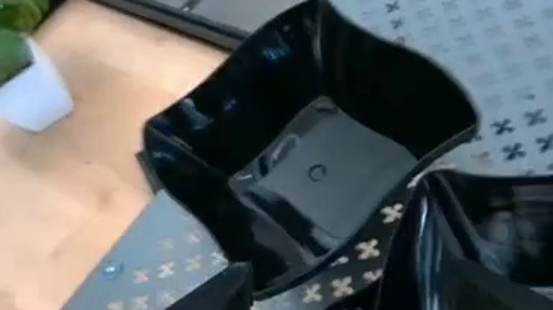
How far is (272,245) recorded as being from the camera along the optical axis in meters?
0.167

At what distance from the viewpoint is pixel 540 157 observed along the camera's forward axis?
0.159 metres

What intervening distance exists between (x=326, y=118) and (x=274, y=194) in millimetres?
36

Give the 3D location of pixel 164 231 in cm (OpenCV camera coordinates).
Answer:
(-4.6, 3.2, 19.8)

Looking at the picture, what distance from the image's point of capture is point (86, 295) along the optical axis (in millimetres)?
195

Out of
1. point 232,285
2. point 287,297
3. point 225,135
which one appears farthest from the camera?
point 225,135

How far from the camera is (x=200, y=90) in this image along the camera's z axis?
182mm

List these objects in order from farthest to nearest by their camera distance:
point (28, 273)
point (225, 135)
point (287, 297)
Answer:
point (28, 273) > point (225, 135) > point (287, 297)

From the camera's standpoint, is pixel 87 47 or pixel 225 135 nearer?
pixel 225 135

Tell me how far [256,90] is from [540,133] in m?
0.104

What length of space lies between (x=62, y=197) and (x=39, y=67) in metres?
0.131

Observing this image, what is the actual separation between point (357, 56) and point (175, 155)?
0.075 m

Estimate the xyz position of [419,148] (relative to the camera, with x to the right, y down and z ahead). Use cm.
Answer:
(4.9, -0.2, 16.2)

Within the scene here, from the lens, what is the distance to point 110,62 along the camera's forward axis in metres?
0.560

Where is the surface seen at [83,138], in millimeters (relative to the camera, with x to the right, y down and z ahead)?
(-197, -17, 503)

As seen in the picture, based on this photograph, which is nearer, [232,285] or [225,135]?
[232,285]

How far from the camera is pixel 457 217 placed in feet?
0.429

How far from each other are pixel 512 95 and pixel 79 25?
1.906ft

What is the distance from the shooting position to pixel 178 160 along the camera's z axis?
178 millimetres

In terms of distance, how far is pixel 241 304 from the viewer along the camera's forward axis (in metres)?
0.090

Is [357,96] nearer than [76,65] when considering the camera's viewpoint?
Yes

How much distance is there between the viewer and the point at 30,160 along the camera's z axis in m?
0.514

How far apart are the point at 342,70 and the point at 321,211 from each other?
53mm
